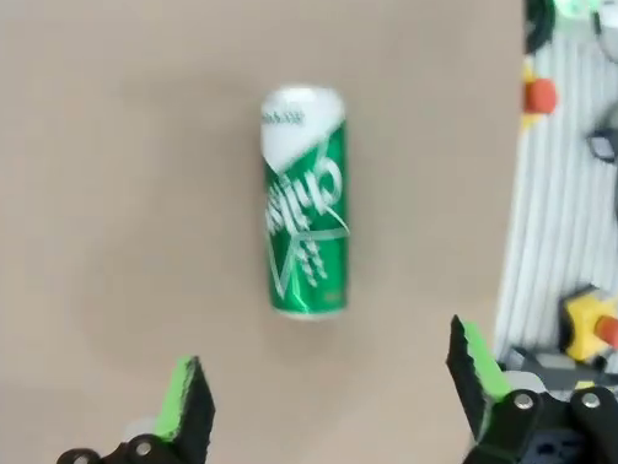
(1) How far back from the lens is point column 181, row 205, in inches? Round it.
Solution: 11
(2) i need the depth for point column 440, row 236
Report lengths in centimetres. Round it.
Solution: 33
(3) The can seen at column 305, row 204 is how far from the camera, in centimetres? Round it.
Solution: 25
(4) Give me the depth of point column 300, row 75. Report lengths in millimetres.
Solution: 290
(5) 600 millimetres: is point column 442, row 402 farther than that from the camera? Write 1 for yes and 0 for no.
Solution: 0
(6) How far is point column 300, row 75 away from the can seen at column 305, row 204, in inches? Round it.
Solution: 4
